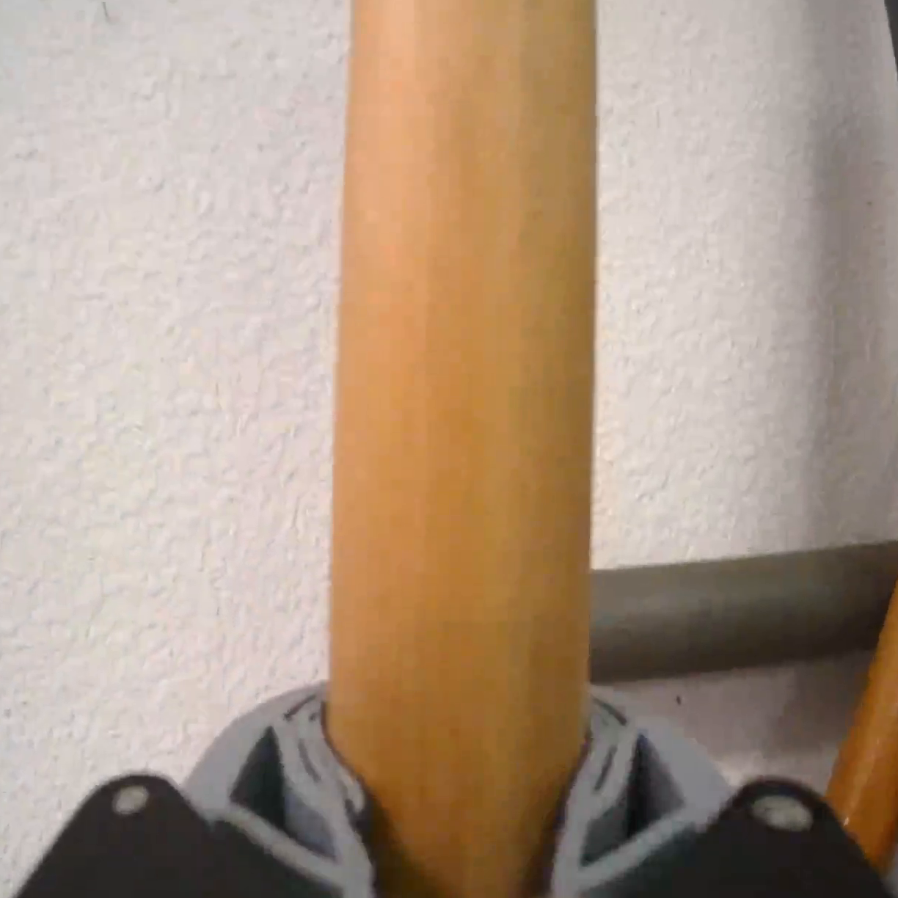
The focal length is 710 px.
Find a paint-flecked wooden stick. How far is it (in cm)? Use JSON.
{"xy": [470, 163], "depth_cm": 7.7}
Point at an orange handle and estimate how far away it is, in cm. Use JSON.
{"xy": [881, 755], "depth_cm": 17.5}
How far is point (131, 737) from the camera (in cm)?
23.1
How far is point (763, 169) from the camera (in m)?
0.25
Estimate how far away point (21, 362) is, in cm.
23.0
